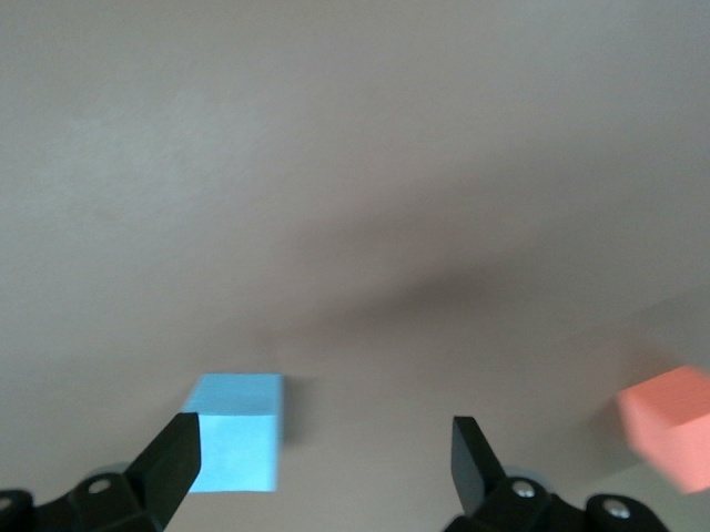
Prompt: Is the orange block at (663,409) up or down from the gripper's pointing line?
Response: Down

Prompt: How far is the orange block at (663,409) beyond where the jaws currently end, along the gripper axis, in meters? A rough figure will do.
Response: 0.16 meters

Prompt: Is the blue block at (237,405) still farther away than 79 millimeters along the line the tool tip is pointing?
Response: Yep

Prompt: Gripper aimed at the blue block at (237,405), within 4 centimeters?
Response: Nope

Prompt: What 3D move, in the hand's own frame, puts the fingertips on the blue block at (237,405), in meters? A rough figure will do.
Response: Left by 0.07 meters, then down by 0.05 meters, then forward by 0.12 meters

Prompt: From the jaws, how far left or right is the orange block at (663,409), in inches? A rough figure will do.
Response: Right by 10 inches

